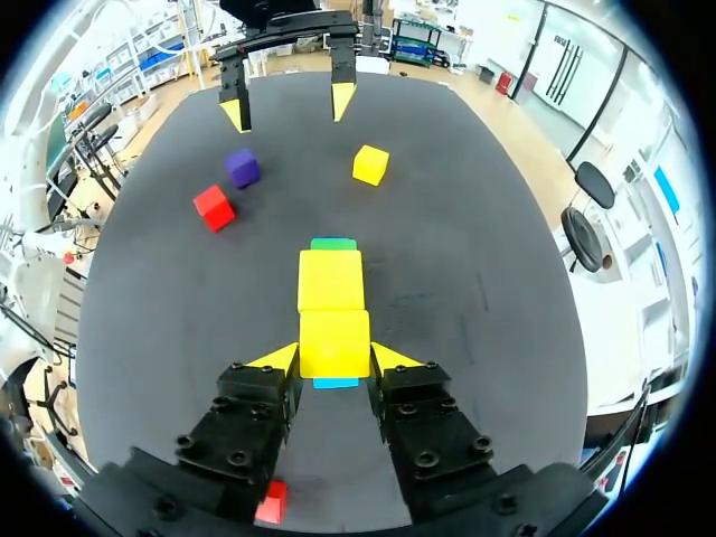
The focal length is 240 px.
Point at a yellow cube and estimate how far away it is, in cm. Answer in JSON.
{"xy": [371, 161], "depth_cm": 23.5}
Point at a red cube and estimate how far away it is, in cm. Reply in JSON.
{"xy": [213, 204], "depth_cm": 20.0}
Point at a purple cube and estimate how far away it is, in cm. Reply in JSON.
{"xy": [242, 167], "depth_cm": 22.6}
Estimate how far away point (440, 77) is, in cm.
246.2
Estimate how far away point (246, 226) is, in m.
0.23
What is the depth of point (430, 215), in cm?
24.3
